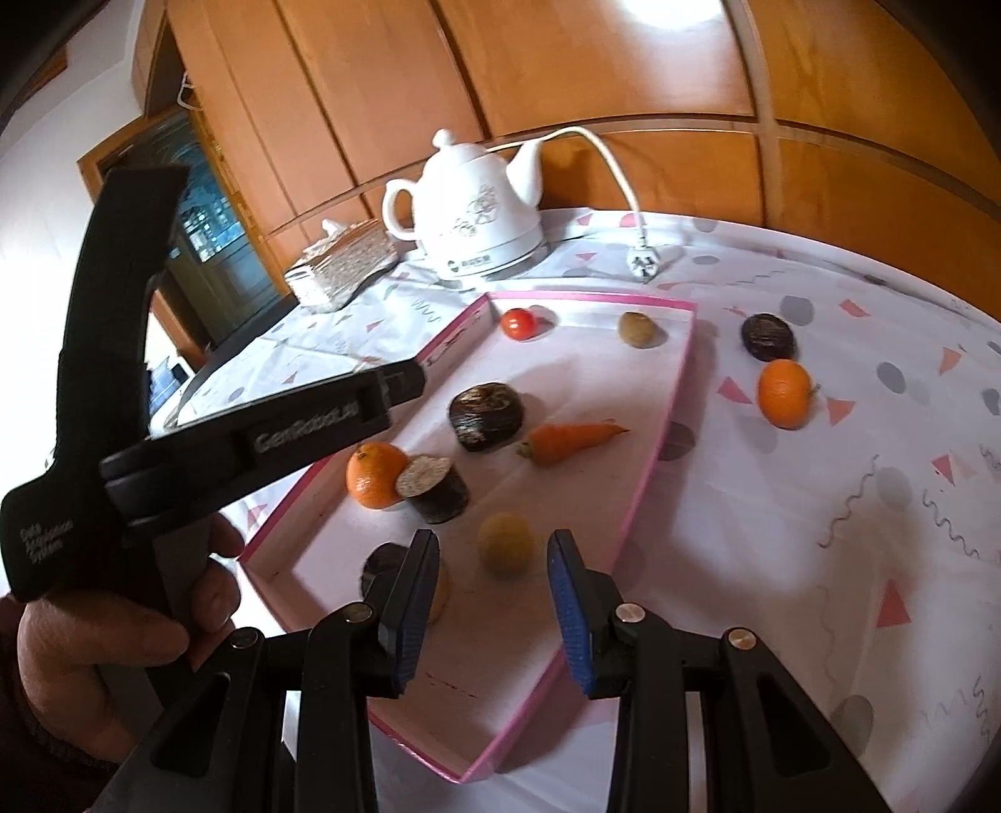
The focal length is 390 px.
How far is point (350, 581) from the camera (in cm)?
19.6
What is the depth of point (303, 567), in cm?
21.2
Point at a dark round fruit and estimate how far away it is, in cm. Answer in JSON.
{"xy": [769, 339], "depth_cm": 20.9}
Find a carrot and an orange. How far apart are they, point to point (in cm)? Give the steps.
Carrot: pixel (550, 444), depth ≈ 20.2 cm
Orange: pixel (376, 464), depth ≈ 20.9 cm
Difference in the image plane ≈ 9.6 cm
Depth difference = 20.9 - 20.2 = 0.7 cm
Straight-line distance = √(difference in the image plane² + depth difference²) = √(9.6² + 0.7²) = 9.6 cm
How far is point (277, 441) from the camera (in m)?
0.079
